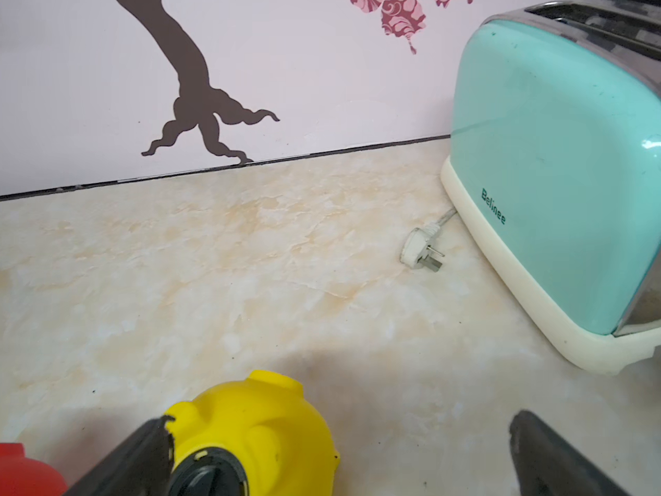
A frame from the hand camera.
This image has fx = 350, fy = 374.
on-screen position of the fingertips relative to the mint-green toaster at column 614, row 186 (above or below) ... below
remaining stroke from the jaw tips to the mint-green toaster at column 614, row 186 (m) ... 0.13
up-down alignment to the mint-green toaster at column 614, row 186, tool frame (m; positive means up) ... +0.02
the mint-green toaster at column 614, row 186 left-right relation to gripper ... right
